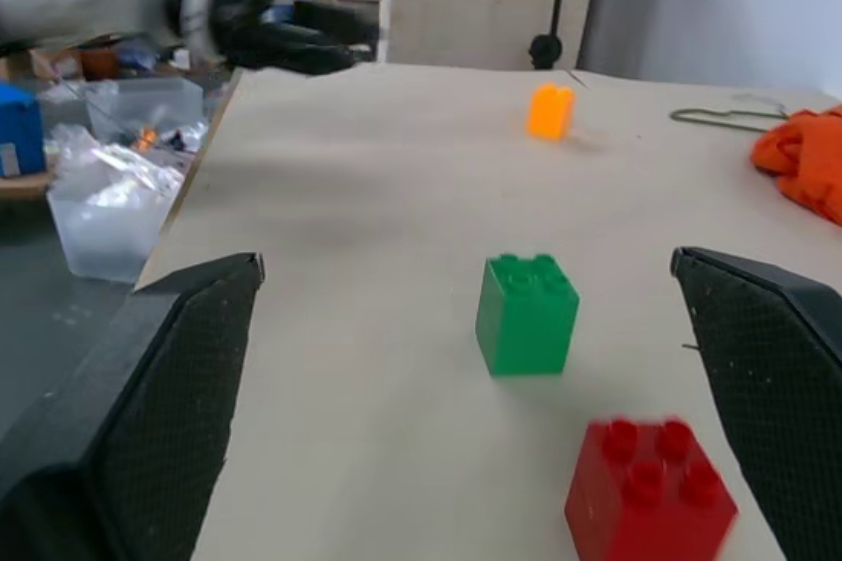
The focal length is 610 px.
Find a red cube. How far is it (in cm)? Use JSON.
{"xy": [651, 511], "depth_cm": 15.3}
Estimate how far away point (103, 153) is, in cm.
144.7
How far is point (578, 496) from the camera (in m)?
0.180
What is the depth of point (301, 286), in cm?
29.0
